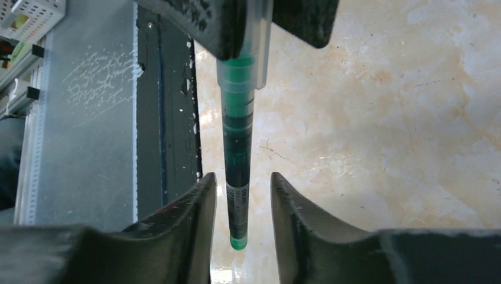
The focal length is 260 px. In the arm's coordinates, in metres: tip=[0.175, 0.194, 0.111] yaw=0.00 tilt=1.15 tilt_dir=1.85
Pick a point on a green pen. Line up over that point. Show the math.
Green pen: pixel (242, 72)
Where the gripper would land: (304, 185)
Error right in the picture ~ 0.049 m, ignoring height (the point only appears left of the landing spot because of the viewpoint)
Error up in the picture ~ 0.020 m
Picture right, in the arm's axes = (cos(yaw), sin(yaw)) = (cos(0.00), sin(0.00)) = (1.000, 0.000)
Picture up, in the arm's axes = (-sin(yaw), cos(yaw)) = (0.000, 1.000)
Move = error right * picture right + error up * picture up = 0.049 * (1.000, 0.000) + 0.020 * (0.000, 1.000) = (0.049, 0.020) m
Goal = tip + move = (0.175, 0.194) + (0.049, 0.020) = (0.224, 0.214) m
Distance to move = sqrt(0.049**2 + 0.020**2) = 0.053 m
Lined up before the move (within 0.02 m)? 0.053 >= 0.02, so no
